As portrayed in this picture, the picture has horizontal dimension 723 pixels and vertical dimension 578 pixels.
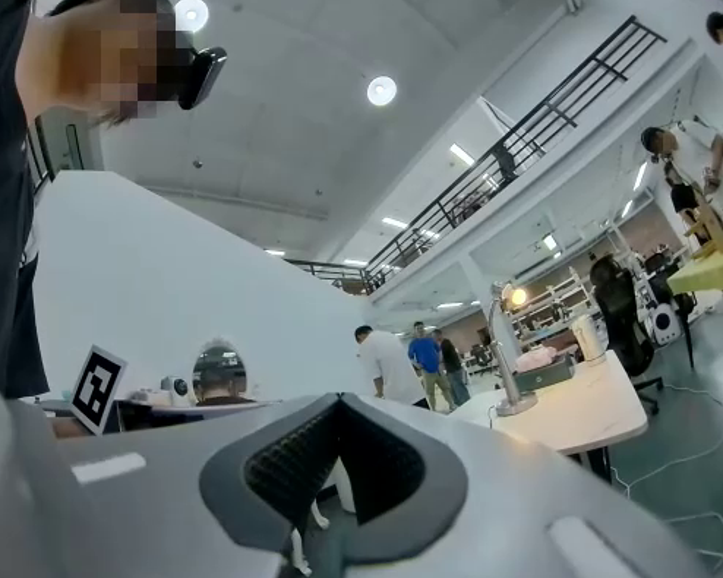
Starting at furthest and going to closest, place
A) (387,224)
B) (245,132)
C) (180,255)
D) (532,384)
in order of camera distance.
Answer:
(387,224) → (245,132) → (180,255) → (532,384)

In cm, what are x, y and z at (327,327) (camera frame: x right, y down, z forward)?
(-39.6, 44.3, 253.0)

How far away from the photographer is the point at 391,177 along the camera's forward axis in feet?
16.103

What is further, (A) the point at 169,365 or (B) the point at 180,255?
(B) the point at 180,255

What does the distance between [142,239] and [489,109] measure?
621.2 cm

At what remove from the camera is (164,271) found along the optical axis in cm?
157.8

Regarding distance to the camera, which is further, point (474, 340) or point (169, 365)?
point (474, 340)

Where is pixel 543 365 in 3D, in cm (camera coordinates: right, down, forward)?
(70.9, 29.2, 71.4)

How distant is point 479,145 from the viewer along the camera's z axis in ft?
16.304

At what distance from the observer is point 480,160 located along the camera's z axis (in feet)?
10.839

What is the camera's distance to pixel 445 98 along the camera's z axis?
3.497 m

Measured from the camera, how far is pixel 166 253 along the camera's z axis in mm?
1642

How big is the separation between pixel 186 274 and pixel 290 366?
1328 mm

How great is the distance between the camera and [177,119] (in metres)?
2.963

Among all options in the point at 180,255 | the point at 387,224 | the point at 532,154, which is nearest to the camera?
the point at 180,255

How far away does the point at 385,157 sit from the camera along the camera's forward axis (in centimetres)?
482.8

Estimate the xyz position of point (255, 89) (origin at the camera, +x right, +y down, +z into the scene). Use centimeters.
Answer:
(-195.7, -383.5, 311.6)

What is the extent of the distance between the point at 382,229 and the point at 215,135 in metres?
5.463

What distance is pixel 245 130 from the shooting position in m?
3.775

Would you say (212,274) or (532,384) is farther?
(212,274)

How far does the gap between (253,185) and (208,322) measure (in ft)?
15.293

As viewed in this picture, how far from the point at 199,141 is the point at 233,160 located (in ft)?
2.898

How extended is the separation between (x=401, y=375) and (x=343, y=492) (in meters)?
0.995
